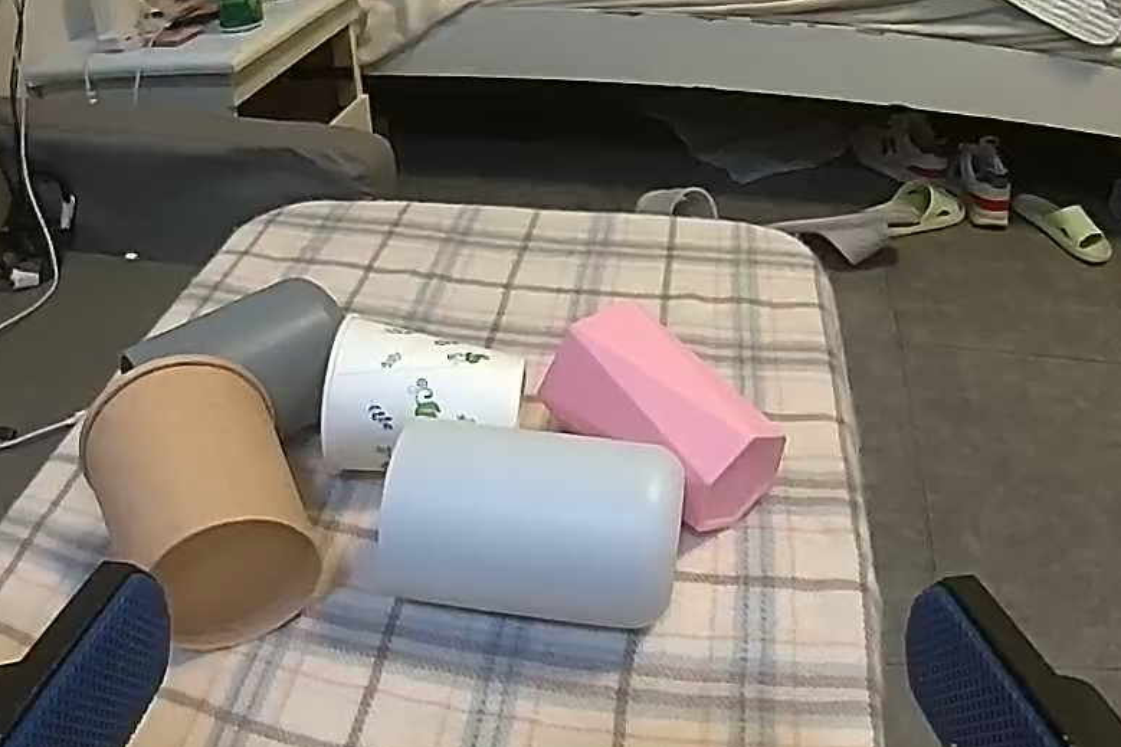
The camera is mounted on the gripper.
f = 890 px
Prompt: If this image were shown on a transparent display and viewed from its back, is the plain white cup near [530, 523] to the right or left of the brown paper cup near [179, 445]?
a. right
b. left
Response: b

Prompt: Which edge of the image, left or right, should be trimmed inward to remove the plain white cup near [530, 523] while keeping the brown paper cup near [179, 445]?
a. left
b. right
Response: b

